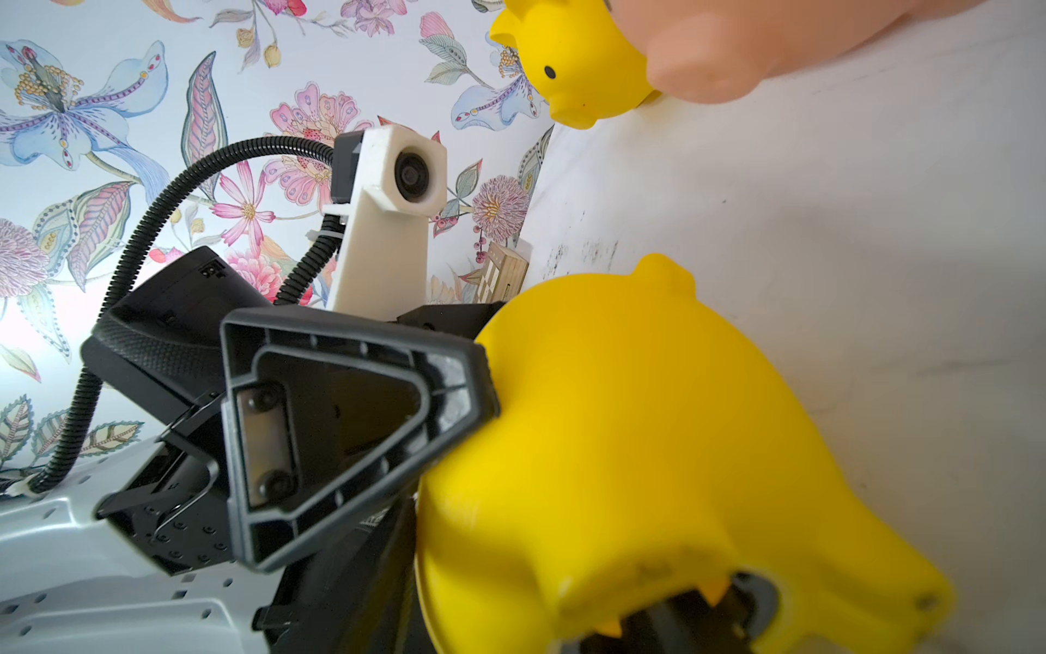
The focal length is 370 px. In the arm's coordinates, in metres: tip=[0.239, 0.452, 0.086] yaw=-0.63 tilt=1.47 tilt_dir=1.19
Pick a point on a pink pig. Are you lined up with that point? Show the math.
Pink pig: at (713, 46)
Spot straight below the gripper: (513, 522)
Offset right in the image ≈ 0.100 m
Offset up in the image ≈ 0.079 m
Image right, in the arm's axes = (cos(yaw), sin(yaw)) = (cos(-0.63), sin(-0.63)) = (0.808, -0.589)
Image up, in the arm's axes = (-sin(yaw), cos(yaw)) = (0.589, 0.808)
Move = offset right · image right + offset up · image up = 0.100 · (0.808, -0.589) + 0.079 · (0.589, 0.808) = (0.127, 0.005) m
New position = tip + move = (0.239, 0.452) + (0.127, 0.005) = (0.366, 0.457) m
Length of the move = √(0.127² + 0.005²) = 0.127 m
Lined up (within 0.02 m)? 0.127 ≥ 0.02, so no
